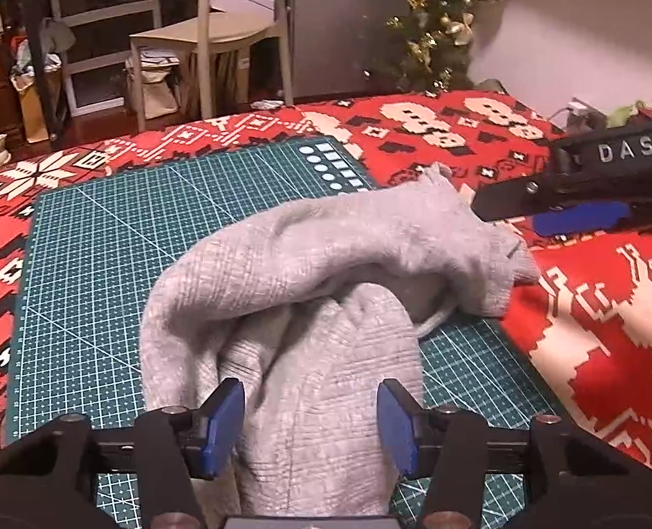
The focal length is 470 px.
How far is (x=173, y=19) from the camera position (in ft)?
5.489

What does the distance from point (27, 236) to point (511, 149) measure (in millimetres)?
488

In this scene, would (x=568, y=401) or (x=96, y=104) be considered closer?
(x=568, y=401)

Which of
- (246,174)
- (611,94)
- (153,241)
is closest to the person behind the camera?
(153,241)

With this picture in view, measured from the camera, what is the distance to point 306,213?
0.732 feet

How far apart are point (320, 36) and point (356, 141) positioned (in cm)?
140.2

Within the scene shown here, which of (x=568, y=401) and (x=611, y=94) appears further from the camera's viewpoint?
(x=611, y=94)

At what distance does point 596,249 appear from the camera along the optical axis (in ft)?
1.132

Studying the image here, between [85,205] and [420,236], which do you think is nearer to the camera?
[420,236]

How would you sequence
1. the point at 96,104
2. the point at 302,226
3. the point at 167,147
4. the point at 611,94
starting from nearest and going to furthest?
the point at 302,226, the point at 167,147, the point at 611,94, the point at 96,104

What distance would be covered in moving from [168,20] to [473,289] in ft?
6.257

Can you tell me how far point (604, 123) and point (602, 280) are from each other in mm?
1033

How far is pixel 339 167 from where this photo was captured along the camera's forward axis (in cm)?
41.6

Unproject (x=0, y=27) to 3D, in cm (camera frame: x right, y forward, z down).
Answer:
(-122.4, 125.9, -92.1)

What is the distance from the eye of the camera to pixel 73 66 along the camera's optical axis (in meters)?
1.589

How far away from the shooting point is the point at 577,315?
286mm

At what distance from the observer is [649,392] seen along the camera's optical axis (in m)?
0.234

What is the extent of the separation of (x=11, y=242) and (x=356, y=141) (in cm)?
34.2

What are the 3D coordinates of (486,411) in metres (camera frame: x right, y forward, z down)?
(0.086, 0.227, 0.078)

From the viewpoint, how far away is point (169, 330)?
0.555 ft

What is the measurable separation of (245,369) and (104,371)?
10.5 cm

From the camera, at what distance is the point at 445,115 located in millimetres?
532

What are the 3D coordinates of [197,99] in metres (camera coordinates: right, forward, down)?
(-0.483, 1.640, -0.633)
